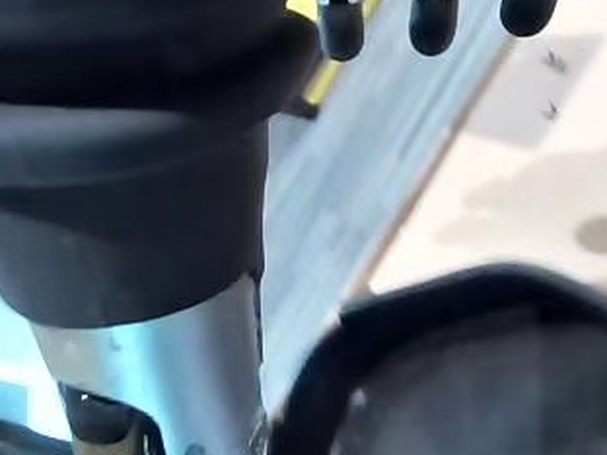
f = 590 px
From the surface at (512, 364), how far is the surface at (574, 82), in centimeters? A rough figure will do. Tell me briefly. distance from the surface at (512, 364) to the surface at (574, 82) is roughly 9 cm
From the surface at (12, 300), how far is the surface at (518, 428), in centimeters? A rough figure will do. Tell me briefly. distance from the surface at (12, 300) to the surface at (518, 428) is roughly 11 cm
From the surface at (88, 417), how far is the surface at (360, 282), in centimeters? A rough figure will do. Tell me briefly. distance from the surface at (88, 417) to the surface at (360, 282) is roughly 16 cm
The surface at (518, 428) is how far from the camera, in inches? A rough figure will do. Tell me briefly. The surface at (518, 428) is at a depth of 5 in.
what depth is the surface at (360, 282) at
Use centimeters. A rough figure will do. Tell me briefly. The surface at (360, 282) is at a depth of 23 cm.
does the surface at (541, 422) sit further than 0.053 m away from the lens Yes
